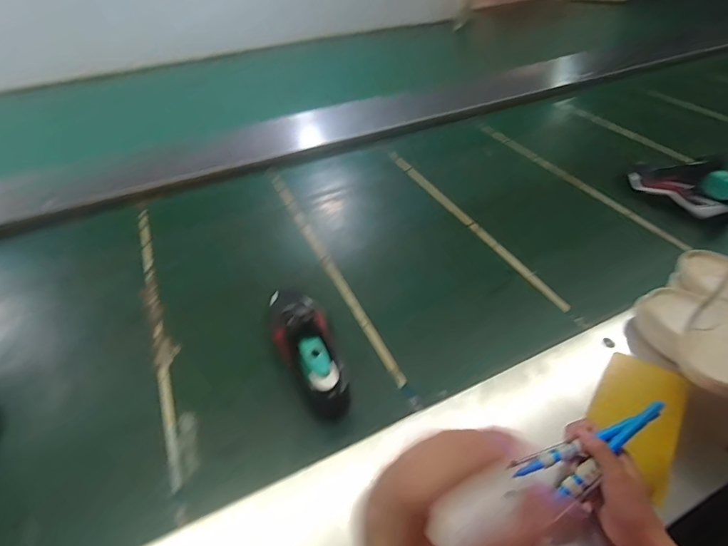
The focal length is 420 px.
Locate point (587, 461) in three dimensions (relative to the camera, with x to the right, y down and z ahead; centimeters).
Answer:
(22.9, 19.3, 42.2)

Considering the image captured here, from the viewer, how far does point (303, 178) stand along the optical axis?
3.448 ft

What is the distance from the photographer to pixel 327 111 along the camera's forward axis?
2222 mm

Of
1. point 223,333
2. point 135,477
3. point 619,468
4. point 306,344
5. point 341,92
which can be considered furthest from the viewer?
point 341,92

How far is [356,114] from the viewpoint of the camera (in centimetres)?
221.8

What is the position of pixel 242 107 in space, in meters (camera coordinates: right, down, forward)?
(-0.633, -0.865, 2.236)

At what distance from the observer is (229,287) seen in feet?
2.504

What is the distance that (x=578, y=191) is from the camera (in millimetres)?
932

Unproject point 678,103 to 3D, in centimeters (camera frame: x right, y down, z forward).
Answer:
(94.7, -51.0, 123.1)

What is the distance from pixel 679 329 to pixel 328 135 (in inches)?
80.10

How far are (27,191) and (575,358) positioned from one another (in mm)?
2711

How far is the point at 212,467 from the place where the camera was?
0.678 meters

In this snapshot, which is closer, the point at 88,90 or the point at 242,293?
the point at 242,293

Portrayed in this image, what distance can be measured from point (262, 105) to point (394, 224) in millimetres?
1632

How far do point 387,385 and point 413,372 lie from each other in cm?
13.6

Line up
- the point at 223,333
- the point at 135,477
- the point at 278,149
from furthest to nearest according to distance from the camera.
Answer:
the point at 278,149 → the point at 223,333 → the point at 135,477

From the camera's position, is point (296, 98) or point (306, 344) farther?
point (296, 98)

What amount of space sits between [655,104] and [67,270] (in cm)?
170.0

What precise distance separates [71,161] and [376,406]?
2.448 m

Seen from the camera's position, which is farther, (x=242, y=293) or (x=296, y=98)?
(x=296, y=98)

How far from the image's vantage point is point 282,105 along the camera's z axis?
2.200 meters

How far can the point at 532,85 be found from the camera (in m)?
1.847

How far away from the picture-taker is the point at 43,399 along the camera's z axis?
657 mm
